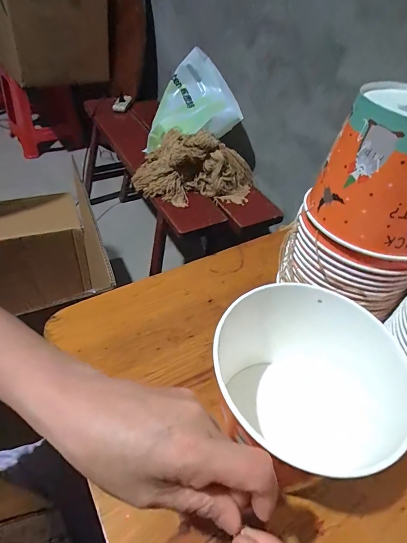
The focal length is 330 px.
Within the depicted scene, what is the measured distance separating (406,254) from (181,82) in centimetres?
103.3

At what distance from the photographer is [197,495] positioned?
0.198 m

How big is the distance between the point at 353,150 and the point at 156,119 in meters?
0.970

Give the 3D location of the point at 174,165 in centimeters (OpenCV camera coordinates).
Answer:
(-8.4, -30.9, 95.3)

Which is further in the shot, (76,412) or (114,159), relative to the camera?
(114,159)

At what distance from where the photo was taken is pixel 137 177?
3.276 feet

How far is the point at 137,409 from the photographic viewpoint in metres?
0.201

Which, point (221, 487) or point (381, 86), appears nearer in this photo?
point (221, 487)

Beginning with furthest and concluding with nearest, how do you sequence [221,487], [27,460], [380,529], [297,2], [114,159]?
1. [114,159]
2. [297,2]
3. [27,460]
4. [380,529]
5. [221,487]

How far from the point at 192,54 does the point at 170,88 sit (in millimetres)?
130

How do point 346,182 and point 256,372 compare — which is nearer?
point 346,182

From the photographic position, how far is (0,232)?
91.3cm

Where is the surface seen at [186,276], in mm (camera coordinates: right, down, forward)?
(-26, 8, 511)

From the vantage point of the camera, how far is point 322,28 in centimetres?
84.1

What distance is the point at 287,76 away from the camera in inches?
39.28

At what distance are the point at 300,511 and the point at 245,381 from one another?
0.131 meters

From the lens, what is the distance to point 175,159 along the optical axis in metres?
0.942

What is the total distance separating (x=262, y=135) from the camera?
1.174 meters

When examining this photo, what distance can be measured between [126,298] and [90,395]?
0.270m

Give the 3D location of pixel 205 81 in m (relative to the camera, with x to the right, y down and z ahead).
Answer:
(0.008, -0.647, 1.106)

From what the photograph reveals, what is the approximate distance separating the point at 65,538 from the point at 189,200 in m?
0.824

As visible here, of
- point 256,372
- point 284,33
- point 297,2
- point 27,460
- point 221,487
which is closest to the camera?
point 221,487

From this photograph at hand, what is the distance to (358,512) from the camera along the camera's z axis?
12.72 inches
